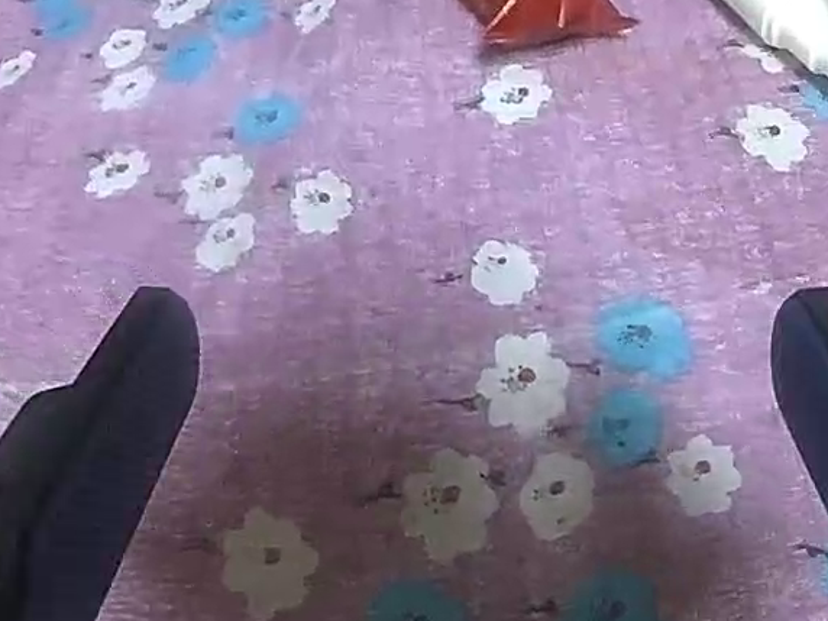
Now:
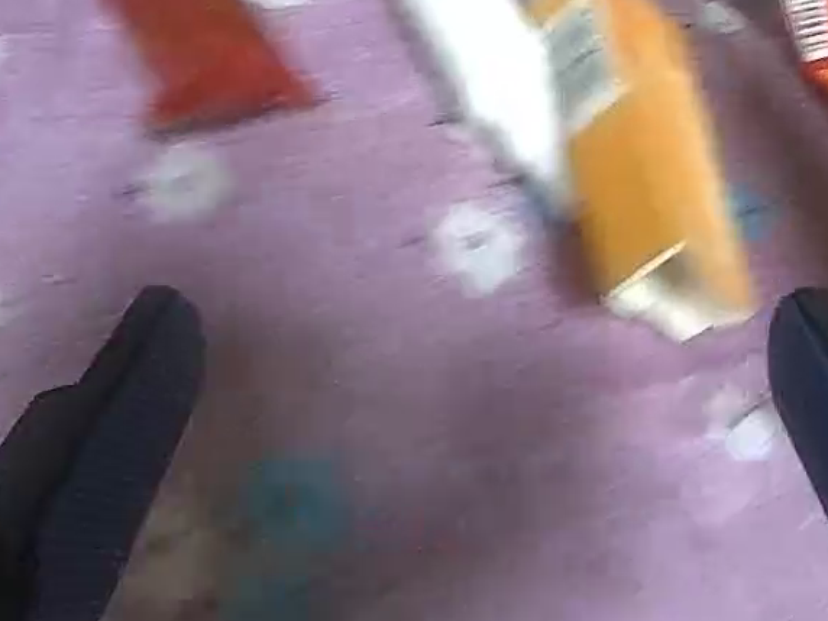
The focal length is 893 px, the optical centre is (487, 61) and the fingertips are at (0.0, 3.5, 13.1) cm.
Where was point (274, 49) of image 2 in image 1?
out of view
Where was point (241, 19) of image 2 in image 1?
out of view
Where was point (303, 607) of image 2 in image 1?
[650, 427]
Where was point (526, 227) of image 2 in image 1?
[815, 119]
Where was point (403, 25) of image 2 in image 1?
out of view
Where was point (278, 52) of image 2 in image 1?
out of view
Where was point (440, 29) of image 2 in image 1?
out of view
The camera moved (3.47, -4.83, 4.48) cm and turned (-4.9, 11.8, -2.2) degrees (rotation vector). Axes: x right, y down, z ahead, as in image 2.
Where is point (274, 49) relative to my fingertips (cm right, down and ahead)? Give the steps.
In image 1: out of view, so can't triangulate
Depth ≈ 24.9 cm
Right of the camera ≈ -6.1 cm
Down from the camera ≈ -0.3 cm
Offset = (right, down, depth) − fingertips = (-6.1, -0.3, 24.9) − (0.0, 3.5, 13.1) = (-6.1, -3.8, 11.8) cm
Between the fingers? no
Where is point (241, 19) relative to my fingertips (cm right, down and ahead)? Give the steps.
In image 1: out of view, so can't triangulate
Depth ≈ 25.0 cm
Right of the camera ≈ -7.1 cm
Down from the camera ≈ -1.2 cm
Offset = (right, down, depth) − fingertips = (-7.1, -1.2, 25.0) − (0.0, 3.5, 13.1) = (-7.1, -4.7, 11.9) cm
Between the fingers? no
